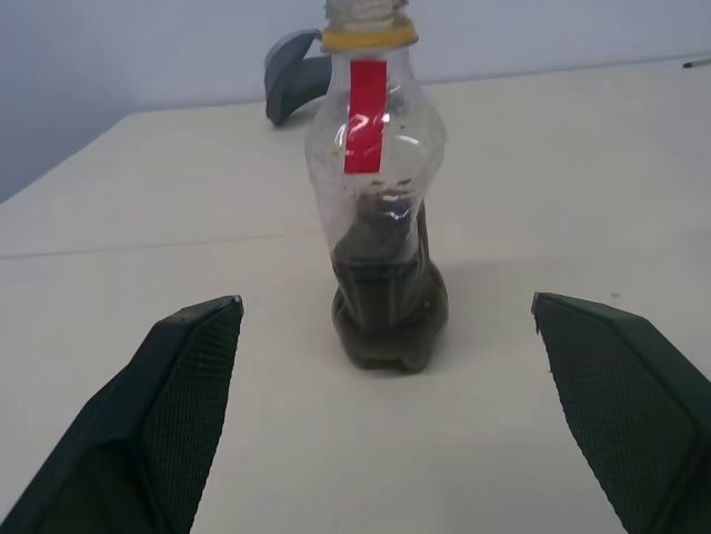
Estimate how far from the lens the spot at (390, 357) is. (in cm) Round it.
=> ~19 centimetres
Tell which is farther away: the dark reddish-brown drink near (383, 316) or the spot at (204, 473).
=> the dark reddish-brown drink near (383, 316)
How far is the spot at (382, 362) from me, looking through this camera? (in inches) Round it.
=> ~8 inches
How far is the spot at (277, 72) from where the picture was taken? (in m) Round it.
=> ~0.49 metres
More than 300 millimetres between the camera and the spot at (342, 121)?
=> no
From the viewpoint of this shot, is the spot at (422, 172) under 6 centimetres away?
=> no
